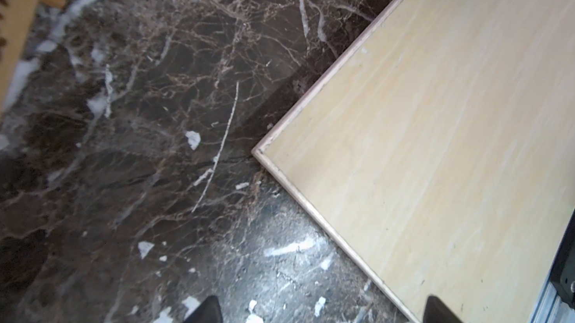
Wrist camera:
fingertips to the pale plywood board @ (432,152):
0.08 m to the right, 0.00 m up, 0.12 m forward.
